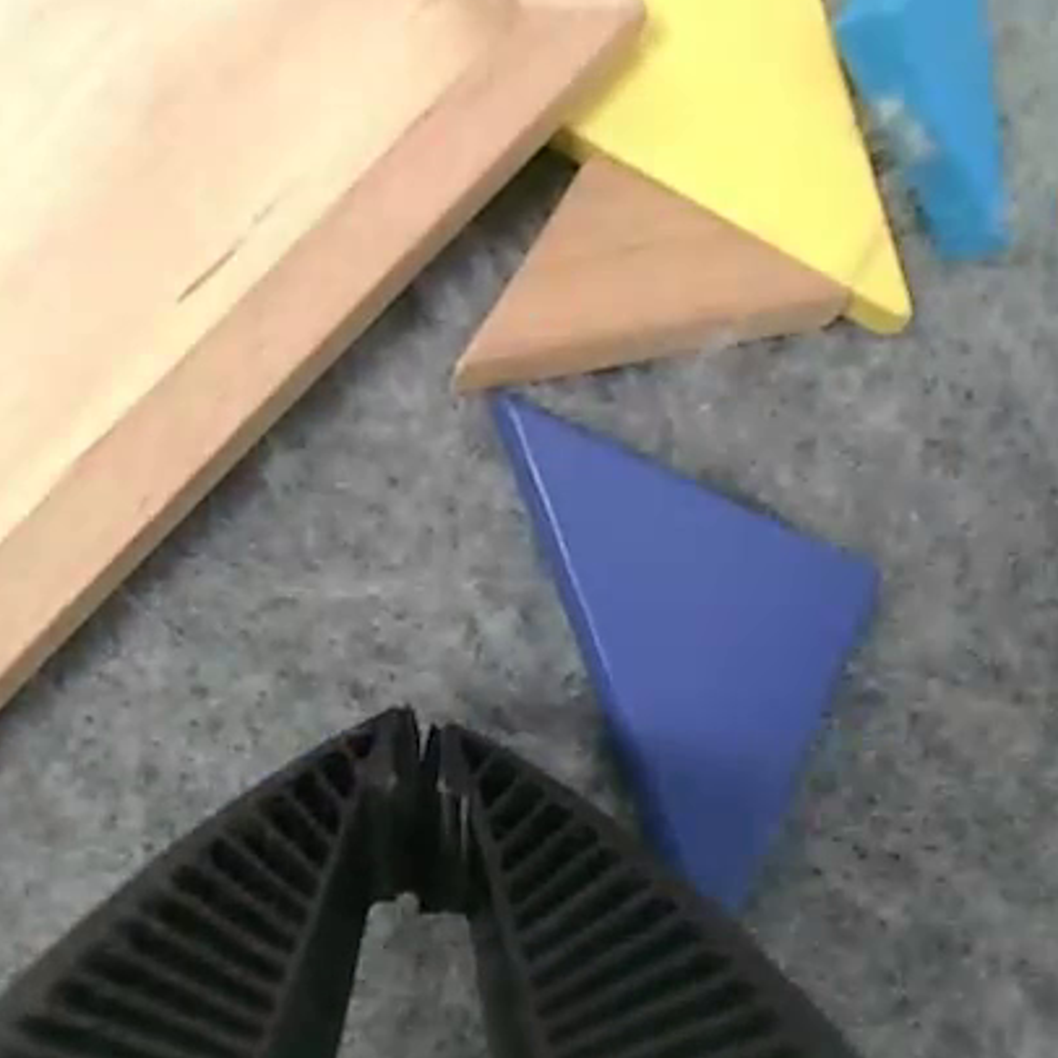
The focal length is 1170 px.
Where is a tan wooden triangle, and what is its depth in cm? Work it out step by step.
Pixel: (634, 290)
Endpoints: (622, 168), (657, 357)
Size in the image = √((657 - 622)² + (357 - 168)²) = 192 px
Actual size ≈ 2.3 cm
Depth = focal length × actual size / size in the image = 1170 × 2.3 / 192 = 14.0 cm
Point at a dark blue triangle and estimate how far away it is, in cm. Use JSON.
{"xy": [697, 624], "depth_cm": 13.1}
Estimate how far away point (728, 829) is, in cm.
13.0
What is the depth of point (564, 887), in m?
0.105
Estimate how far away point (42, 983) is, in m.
0.085
